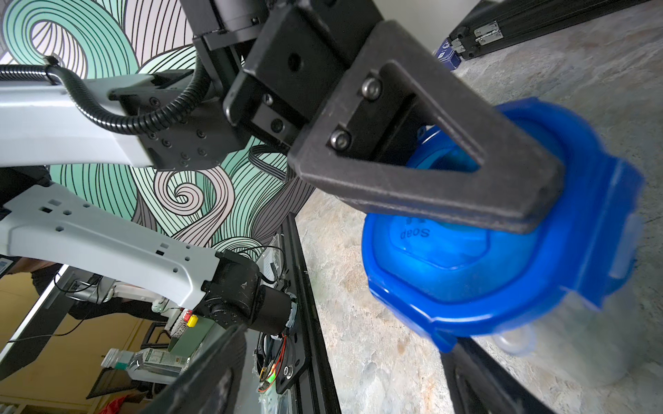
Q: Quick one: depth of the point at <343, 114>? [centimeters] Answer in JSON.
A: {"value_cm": 9.0}
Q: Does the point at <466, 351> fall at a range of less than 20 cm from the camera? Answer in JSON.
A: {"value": true}
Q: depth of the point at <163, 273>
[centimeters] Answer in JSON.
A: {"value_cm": 27.8}
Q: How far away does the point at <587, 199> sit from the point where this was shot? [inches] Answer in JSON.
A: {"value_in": 2.3}
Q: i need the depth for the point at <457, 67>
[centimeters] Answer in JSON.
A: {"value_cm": 38.9}
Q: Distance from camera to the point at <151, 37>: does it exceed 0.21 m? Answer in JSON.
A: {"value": true}
